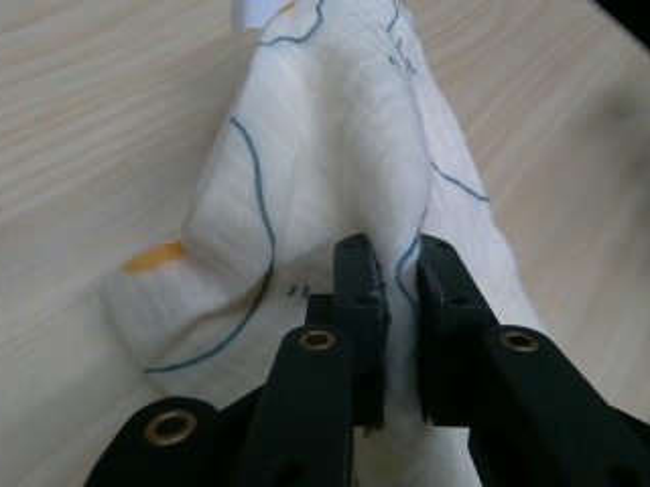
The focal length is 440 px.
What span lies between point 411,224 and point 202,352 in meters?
0.062

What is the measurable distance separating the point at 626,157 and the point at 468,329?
0.215 meters

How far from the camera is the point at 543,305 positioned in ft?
0.564

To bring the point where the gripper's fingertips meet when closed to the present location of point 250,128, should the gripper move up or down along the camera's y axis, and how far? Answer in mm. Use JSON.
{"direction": "up", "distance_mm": 34}

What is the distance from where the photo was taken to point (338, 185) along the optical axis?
4.22 inches

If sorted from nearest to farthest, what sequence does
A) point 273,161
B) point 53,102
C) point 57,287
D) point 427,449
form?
point 427,449
point 273,161
point 57,287
point 53,102

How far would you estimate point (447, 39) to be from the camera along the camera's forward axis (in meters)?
0.227

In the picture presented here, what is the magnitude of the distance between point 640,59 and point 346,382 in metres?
0.328

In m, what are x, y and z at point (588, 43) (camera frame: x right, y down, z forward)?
(0.165, -0.126, 0.265)

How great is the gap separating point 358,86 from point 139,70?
0.334 feet

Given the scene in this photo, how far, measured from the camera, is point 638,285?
0.192 meters

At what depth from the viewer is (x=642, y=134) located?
0.241m

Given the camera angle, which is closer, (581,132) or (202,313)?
(202,313)

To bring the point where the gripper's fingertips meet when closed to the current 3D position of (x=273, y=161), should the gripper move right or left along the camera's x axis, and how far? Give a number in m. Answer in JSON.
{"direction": "left", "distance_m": 0.029}

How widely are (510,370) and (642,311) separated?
166 millimetres

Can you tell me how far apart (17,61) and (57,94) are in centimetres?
1.7

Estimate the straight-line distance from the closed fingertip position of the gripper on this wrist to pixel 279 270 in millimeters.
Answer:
30

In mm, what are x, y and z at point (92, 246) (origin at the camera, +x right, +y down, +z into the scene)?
(-69, 1, 136)

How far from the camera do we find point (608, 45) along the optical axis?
0.888 ft

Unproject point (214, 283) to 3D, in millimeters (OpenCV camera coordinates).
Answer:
(-29, 10, 119)

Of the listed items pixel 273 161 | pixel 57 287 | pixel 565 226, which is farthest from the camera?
pixel 565 226

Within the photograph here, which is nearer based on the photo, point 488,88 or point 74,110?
point 74,110

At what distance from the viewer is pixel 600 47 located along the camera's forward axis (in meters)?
0.267

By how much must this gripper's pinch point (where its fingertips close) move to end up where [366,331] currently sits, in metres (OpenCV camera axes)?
(-0.009, 0.008, -0.034)

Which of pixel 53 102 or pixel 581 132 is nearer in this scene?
pixel 53 102

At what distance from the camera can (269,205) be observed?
11.1 cm

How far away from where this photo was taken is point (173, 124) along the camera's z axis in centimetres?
16.0
